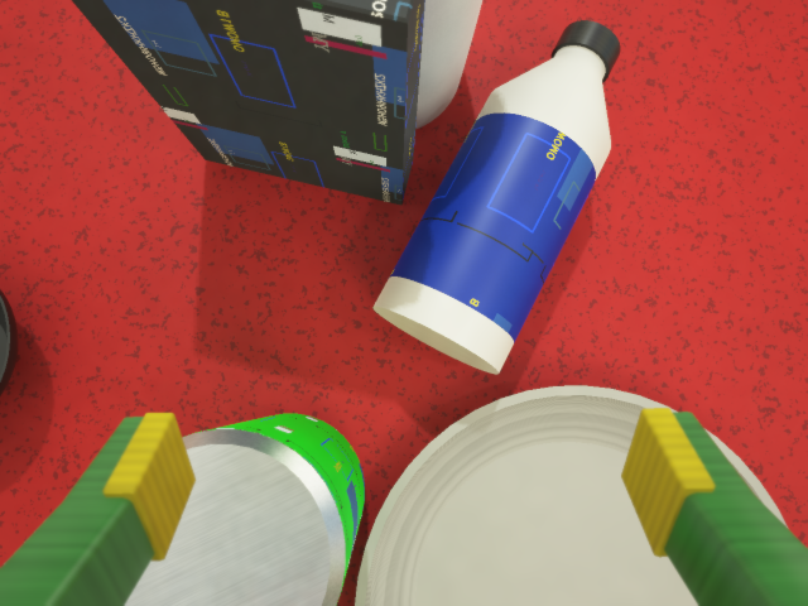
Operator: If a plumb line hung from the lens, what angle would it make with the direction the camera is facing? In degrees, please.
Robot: 9
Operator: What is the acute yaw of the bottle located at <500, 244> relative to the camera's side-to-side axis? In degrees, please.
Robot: 62
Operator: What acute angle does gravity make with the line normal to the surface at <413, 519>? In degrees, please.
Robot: 31
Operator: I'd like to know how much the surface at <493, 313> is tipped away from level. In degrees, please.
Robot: 29
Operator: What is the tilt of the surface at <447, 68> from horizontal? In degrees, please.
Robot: 88
